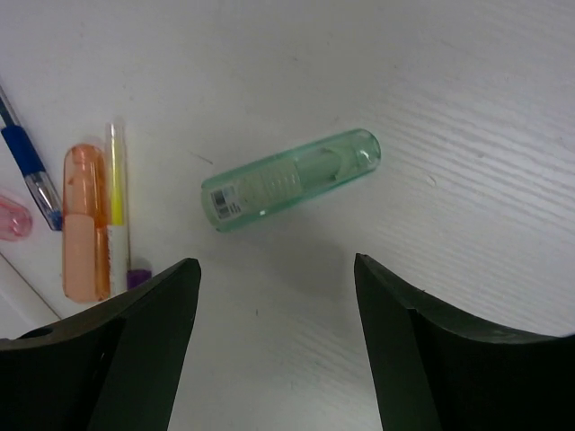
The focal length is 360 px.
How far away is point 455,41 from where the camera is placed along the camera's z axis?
0.15 meters

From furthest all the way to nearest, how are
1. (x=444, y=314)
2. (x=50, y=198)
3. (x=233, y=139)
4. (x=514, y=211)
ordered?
(x=50, y=198) > (x=233, y=139) > (x=514, y=211) > (x=444, y=314)

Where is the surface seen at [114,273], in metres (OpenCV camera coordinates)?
(-0.094, 0.030, 0.190)

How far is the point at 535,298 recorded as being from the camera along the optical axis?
15.4cm

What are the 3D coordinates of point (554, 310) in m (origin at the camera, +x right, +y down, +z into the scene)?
(0.116, 0.040, 0.153)

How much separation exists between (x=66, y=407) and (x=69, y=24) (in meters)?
0.20

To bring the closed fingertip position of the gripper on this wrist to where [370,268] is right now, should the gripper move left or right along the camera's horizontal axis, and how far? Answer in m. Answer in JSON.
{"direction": "right", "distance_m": 0.034}

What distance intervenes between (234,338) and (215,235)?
0.06 m

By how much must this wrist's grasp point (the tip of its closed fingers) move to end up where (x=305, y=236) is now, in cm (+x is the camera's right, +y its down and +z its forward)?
(1.3, -1.0, 2.3)

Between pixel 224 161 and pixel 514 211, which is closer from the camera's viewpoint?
pixel 514 211

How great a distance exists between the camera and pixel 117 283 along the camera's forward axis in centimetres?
19.0

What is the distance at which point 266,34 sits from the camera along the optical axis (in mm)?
166

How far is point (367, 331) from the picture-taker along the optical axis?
12.7 cm

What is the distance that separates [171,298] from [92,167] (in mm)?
109

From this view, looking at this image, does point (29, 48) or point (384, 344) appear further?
point (29, 48)

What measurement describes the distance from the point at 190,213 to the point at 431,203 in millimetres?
118

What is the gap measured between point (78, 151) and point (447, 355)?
7.60 inches

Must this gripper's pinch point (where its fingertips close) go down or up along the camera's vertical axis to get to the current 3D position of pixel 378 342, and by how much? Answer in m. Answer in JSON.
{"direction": "down", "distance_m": 0.020}

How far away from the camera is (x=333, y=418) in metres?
0.18

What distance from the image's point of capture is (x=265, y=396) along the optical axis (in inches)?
7.35

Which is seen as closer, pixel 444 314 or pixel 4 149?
pixel 444 314

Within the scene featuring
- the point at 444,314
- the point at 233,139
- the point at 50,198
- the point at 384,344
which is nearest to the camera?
the point at 444,314

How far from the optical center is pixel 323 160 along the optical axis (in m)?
0.16

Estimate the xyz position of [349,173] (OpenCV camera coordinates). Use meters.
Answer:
(0.026, -0.020, 0.158)

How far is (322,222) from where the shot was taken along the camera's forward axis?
17.0 centimetres

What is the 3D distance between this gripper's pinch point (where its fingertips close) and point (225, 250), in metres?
0.04

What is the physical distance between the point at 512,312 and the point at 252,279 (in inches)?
4.76
